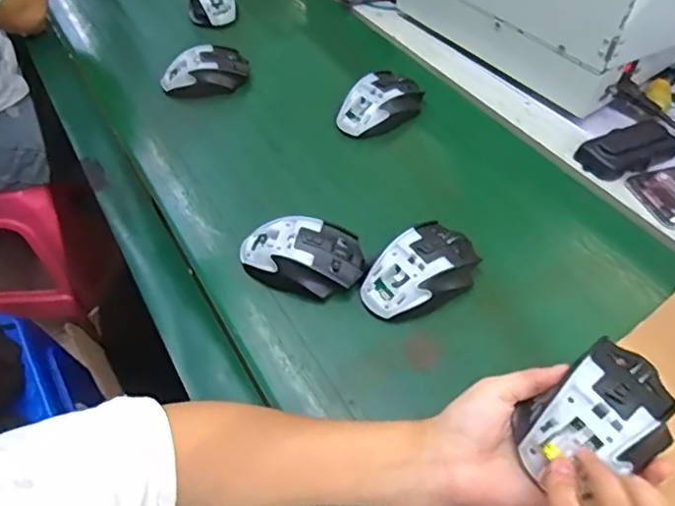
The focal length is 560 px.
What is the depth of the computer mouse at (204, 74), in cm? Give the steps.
Edges: (160, 79), (249, 69)
Real size: about 12.2 cm
Size in pixels = sqrt((249 - 160)^2 + (79 - 69)^2) = 90 px
Distance = focal length * real size / size in pixels = 560 * 12.2 / 90 = 75.9 cm
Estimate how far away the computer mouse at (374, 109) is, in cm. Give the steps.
Edges: (336, 127), (415, 81)
Real size: about 11.0 cm
Size in pixels = sqrt((415 - 336)^2 + (127 - 81)^2) = 91 px
Distance = focal length * real size / size in pixels = 560 * 11.0 / 91 = 67.7 cm
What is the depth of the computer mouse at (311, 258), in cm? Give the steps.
Edges: (243, 241), (364, 274)
Real size: about 12.0 cm
Size in pixels = sqrt((364 - 243)^2 + (274 - 241)^2) = 125 px
Distance = focal length * real size / size in pixels = 560 * 12.0 / 125 = 53.8 cm
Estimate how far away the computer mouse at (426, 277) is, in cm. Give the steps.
Edges: (362, 304), (470, 241)
Real size: about 11.3 cm
Size in pixels = sqrt((470 - 362)^2 + (304 - 241)^2) = 125 px
Distance = focal length * real size / size in pixels = 560 * 11.3 / 125 = 50.6 cm
